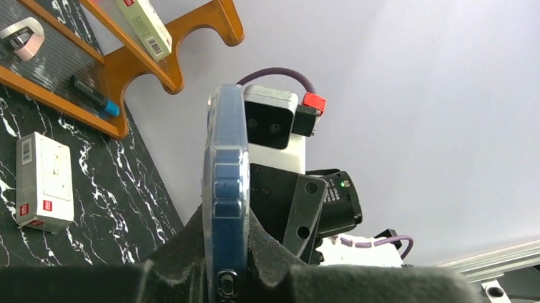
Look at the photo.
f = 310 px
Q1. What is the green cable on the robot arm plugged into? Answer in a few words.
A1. The cable is purple, not green; it runs to a red connector.

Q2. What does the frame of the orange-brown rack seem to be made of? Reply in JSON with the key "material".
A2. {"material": "wood"}

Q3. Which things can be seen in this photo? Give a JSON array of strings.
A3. ["robot arm", "translucent blue gripper finger", "rack", "box on the table", "box on the rack", "dark pen-like object with a blue end", "pale pink and white loop-shaped object", "cable", "marble-patterned table", "wall"]

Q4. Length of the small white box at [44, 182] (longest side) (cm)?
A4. Somewhere around 11.9 cm.

